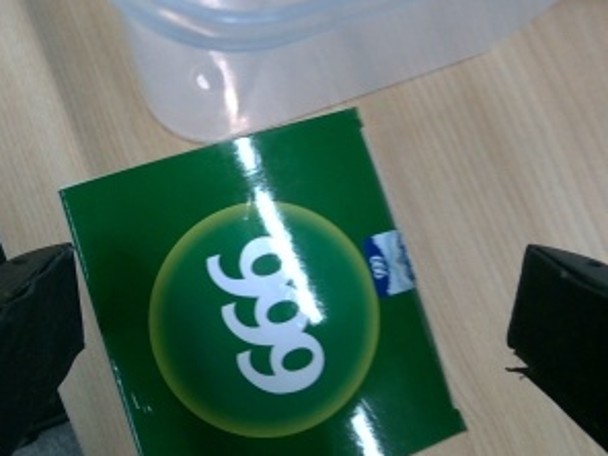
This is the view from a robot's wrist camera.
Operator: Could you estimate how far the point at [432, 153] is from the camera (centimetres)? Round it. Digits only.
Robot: 21
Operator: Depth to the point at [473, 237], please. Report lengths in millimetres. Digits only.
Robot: 208
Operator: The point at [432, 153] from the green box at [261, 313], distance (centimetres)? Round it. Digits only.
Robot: 13
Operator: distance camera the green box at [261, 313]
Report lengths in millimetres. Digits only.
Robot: 104
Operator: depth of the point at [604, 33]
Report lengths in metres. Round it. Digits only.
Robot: 0.24
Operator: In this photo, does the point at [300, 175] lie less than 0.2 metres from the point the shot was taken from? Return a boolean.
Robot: True
